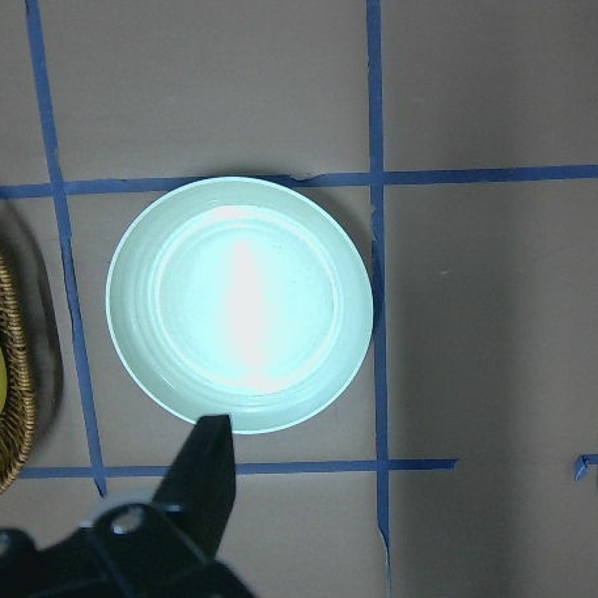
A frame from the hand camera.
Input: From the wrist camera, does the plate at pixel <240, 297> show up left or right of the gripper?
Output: left
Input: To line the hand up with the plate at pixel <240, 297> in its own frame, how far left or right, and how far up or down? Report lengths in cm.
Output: Left by 11.9 centimeters / down by 3.7 centimeters.
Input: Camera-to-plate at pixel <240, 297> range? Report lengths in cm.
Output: Roughly 46.8 centimeters.
